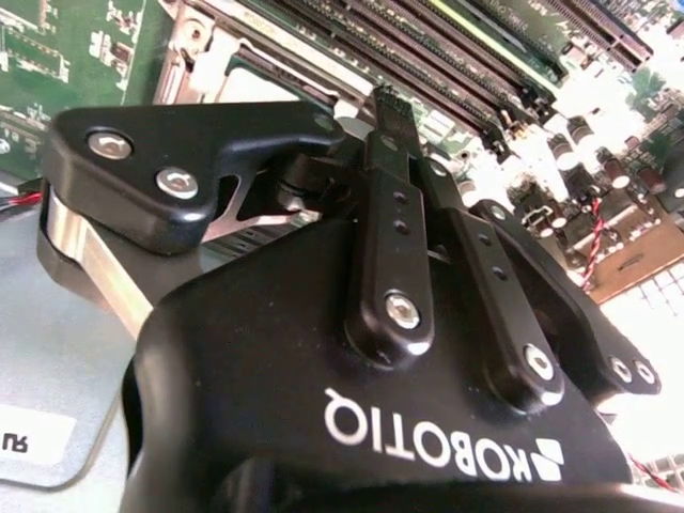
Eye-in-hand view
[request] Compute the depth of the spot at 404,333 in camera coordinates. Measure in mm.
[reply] About 61 millimeters from the camera.
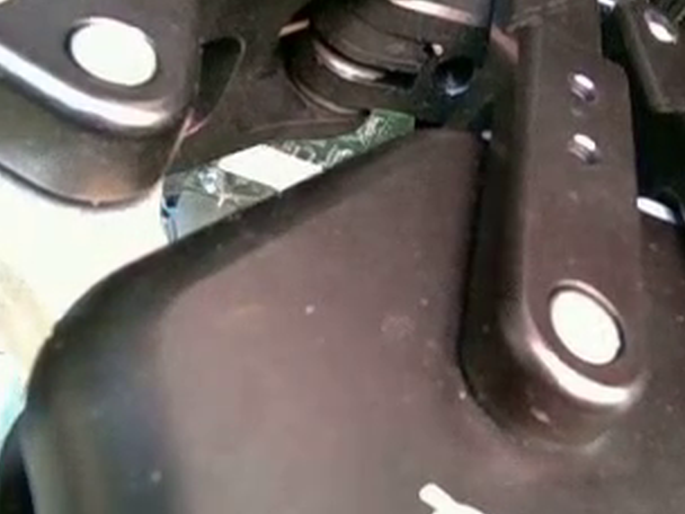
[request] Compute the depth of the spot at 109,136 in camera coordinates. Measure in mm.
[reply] About 68 millimeters from the camera.
